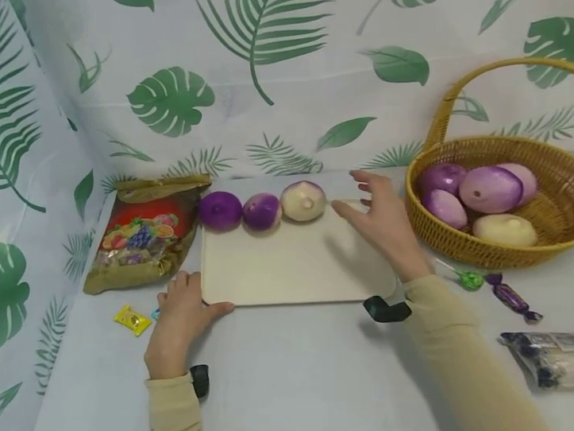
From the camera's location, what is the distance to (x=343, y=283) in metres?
0.634

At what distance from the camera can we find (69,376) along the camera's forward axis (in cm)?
54.4

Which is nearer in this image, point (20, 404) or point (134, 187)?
point (20, 404)

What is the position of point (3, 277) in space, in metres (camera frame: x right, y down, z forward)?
(-0.342, 0.085, 0.408)

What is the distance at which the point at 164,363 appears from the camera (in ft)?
1.527

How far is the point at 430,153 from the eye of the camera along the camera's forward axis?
72.4 centimetres

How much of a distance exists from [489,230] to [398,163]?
0.742 ft

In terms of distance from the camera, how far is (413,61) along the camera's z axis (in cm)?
59.0

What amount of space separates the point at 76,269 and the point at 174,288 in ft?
0.702

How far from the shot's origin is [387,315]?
0.522m

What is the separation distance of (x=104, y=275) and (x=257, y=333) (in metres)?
0.280

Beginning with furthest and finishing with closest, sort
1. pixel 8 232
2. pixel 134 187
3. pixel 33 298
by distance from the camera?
pixel 134 187, pixel 33 298, pixel 8 232

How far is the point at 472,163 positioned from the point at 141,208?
0.615 m

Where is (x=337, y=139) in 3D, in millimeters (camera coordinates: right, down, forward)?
(87, -154, 732)

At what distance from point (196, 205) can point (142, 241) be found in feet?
0.432

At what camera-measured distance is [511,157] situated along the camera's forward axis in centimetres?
75.2

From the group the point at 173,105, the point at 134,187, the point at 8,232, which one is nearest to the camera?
the point at 8,232

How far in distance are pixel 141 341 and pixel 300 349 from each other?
0.813ft

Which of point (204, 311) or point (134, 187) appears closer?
point (204, 311)

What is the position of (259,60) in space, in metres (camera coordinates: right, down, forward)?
(-0.041, -0.251, 0.560)

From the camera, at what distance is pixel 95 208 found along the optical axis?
74.1 centimetres

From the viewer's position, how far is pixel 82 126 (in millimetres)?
633

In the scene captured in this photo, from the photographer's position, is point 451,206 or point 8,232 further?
point 451,206
